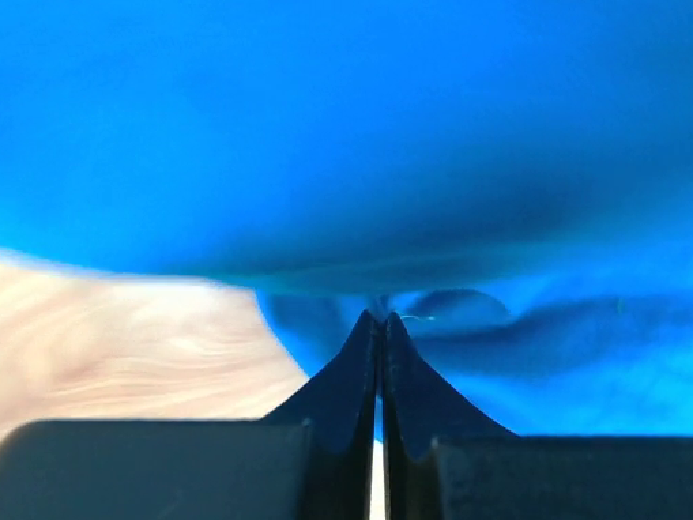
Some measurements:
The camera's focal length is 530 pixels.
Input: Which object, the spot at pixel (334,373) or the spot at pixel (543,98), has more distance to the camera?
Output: spot at pixel (543,98)
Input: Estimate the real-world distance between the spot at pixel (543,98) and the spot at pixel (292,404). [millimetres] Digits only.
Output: 116
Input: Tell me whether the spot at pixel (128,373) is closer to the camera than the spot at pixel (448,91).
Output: no
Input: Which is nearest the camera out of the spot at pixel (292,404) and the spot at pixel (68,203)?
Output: spot at pixel (292,404)
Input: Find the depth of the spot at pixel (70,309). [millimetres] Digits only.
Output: 172
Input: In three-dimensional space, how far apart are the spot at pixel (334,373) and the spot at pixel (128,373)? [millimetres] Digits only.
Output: 107
